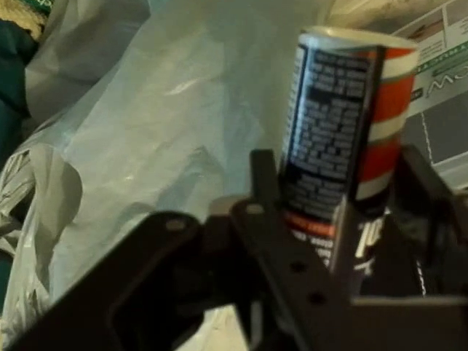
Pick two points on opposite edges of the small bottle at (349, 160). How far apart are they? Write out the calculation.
Physical size ≈ 3.1 cm
Endpoints: (282, 148), (393, 169)
Size in the image = √((393 − 282)² + (169 − 148)²) = 113 px
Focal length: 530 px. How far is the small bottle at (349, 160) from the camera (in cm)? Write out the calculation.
Distance from the camera = focal length × physical size / size in the image = 530 × 3.1 / 113 = 14.5 cm
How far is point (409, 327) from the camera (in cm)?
9.0
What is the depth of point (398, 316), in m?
0.092
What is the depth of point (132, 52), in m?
0.288
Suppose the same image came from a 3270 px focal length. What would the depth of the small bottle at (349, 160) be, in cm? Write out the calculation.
Distance from the camera = focal length × physical size / size in the image = 3270 × 3.1 / 113 = 89.7 cm
